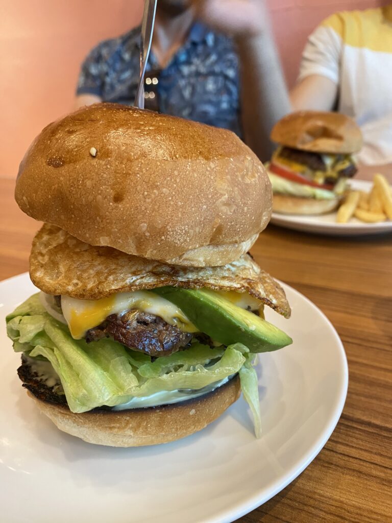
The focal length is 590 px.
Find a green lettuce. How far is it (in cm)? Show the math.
Position in the image: (123, 365)
Edge pixels: (15, 344), (257, 388)
Size in pixels = √((257 − 15)² + (388 − 344)²) = 246 px
Physical size ≈ 11.0 cm
Distance from the camera = focal length × physical size ÷ size in pixels = 590 × 11.0 ÷ 246 = 26.4 cm
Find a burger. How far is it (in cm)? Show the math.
Position in the image: (143, 276)
Edge pixels: (143, 111), (145, 443)
Size in pixels = √((145 − 143)² + (443 − 111)²) = 332 px
Physical size ≈ 14.6 cm
Distance from the camera = focal length × physical size ÷ size in pixels = 590 × 14.6 ÷ 332 = 25.9 cm
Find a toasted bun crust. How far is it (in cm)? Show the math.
Position in the image: (147, 185)
Edge pixels: (21, 162), (270, 210)
Size in pixels = √((270 − 21)² + (210 − 162)²) = 254 px
Physical size ≈ 10.6 cm
Distance from the camera = focal length × physical size ÷ size in pixels = 590 × 10.6 ÷ 254 = 24.6 cm
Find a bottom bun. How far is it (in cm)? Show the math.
Position in the image: (143, 419)
Edge pixels: (58, 427), (237, 399)
Size in pixels = √((237 − 58)² + (427 − 399)²) = 181 px
Physical size ≈ 8.1 cm
Distance from the camera = focal length × physical size ÷ size in pixels = 590 × 8.1 ÷ 181 = 26.4 cm
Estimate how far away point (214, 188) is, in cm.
24.6
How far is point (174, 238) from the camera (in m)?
0.24
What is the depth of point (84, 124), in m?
0.25
